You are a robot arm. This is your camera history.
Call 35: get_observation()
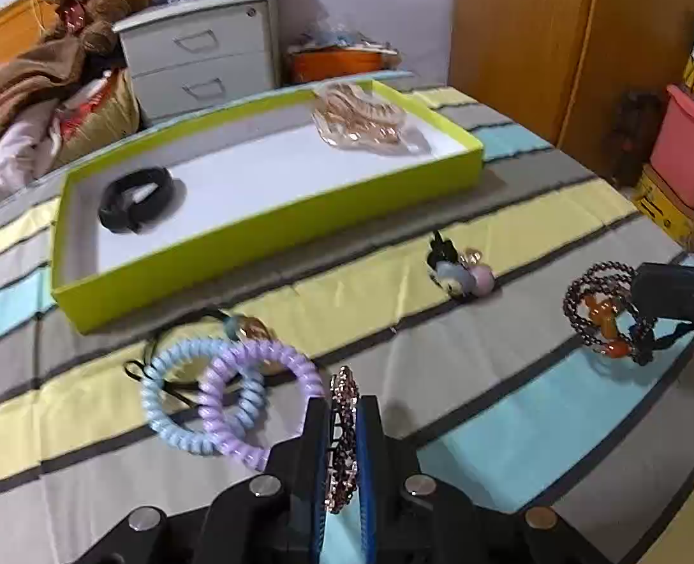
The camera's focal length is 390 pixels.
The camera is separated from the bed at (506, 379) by 0.166 meters.
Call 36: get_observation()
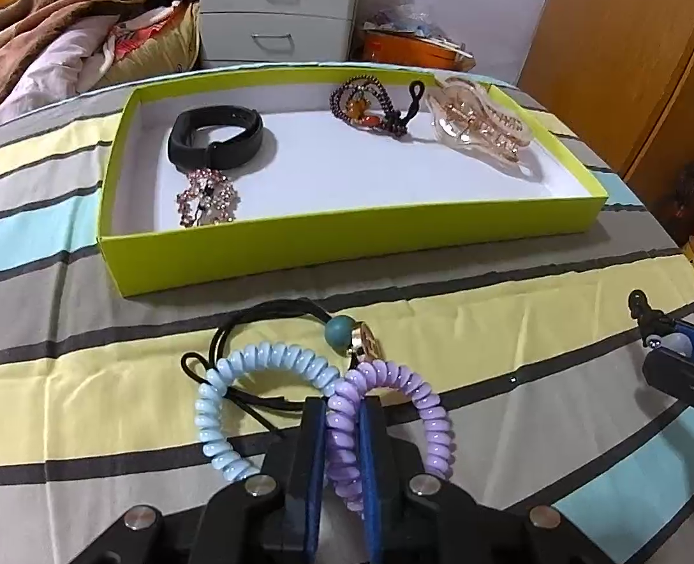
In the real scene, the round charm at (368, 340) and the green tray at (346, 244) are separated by 0.045 meters, point to point.
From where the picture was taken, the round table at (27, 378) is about 0.116 meters away.
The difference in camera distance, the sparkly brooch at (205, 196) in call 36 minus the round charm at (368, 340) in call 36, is 0.033 meters.
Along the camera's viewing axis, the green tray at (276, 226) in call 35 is 0.204 meters out.
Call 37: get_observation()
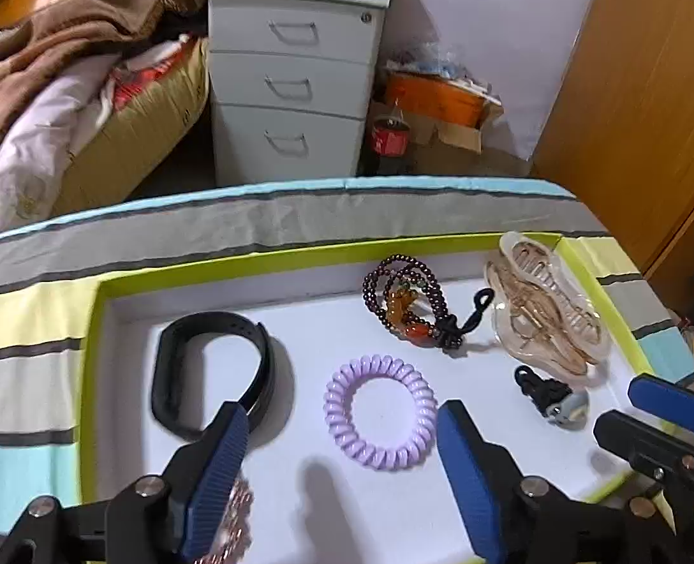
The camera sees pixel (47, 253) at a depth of 0.205 meters.
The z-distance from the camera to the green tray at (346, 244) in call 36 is 0.167 meters.
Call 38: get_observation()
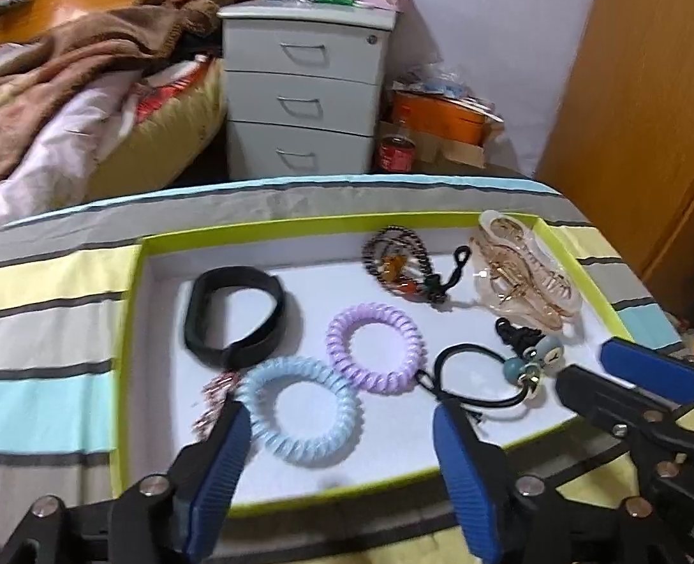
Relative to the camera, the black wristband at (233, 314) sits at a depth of 0.212 meters.
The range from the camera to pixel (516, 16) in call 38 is 0.996 meters.
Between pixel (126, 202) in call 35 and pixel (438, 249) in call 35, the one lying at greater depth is pixel (126, 202) in call 35.
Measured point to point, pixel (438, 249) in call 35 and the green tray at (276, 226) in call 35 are 0.086 meters apart.
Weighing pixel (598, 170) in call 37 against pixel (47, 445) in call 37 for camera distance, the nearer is pixel (47, 445) in call 37.
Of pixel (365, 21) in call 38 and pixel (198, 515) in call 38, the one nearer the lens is pixel (198, 515) in call 38.
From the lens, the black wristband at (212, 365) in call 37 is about 0.174 meters away.
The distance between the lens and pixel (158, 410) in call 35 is 0.147 meters.
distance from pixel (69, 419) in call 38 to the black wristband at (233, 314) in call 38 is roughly 0.109 meters
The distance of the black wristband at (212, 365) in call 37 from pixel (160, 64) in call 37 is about 0.827 meters.
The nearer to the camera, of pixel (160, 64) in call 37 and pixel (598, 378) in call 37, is pixel (598, 378) in call 37.
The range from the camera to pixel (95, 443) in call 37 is 0.121 meters.
